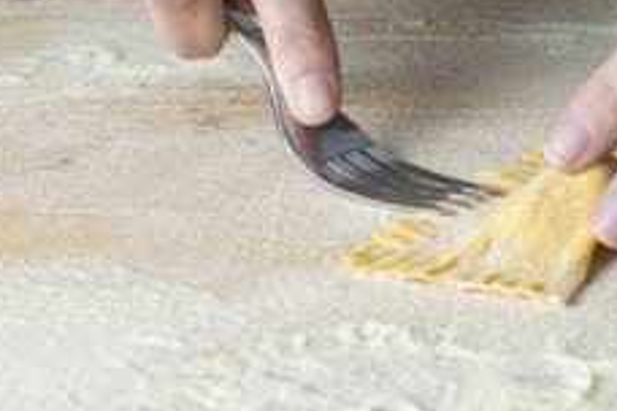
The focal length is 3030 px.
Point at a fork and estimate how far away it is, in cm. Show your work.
Position in the image: (353, 150)
Opposite edges: (225, 14), (445, 212)
Size in pixels = sqrt((445 - 225)^2 + (212 - 14)^2) = 296 px
Physical size: about 8.1 cm
Distance from the camera = focal length * physical size / size in pixels = 3030 * 8.1 / 296 = 82.9 cm
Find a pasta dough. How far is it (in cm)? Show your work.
Position in the image: (501, 236)
Opposite edges: (350, 266), (591, 214)
Size in pixels = sqrt((591 - 350)^2 + (266 - 214)^2) = 247 px
Physical size: about 6.4 cm
Distance from the camera = focal length * physical size / size in pixels = 3030 * 6.4 / 247 = 78.5 cm
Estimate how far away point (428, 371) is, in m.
0.734
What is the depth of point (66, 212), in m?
0.815
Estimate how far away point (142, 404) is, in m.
0.722
